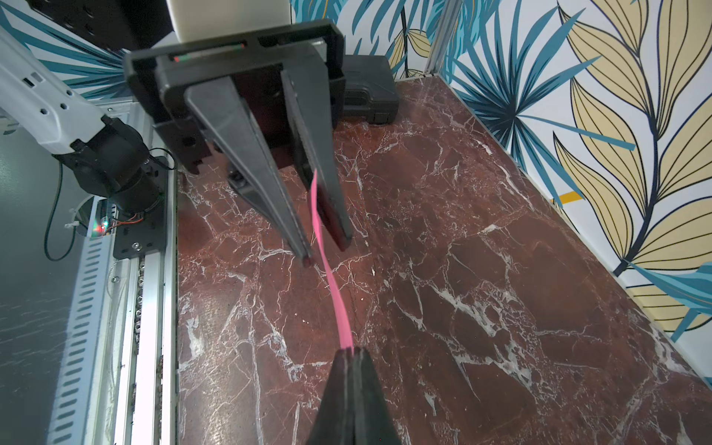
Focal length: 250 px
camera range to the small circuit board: 16.4 in
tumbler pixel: tumbler not found
